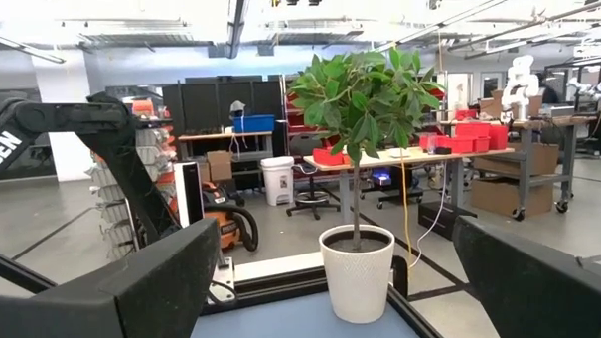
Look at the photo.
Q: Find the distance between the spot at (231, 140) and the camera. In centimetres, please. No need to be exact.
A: 379
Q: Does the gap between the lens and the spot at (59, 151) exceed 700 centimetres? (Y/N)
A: N
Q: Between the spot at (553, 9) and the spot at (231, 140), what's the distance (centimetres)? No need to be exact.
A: 474
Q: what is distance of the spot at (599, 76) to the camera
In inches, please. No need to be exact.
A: 180
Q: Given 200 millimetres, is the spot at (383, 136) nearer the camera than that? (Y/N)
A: N
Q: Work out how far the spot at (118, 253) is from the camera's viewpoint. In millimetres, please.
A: 2325
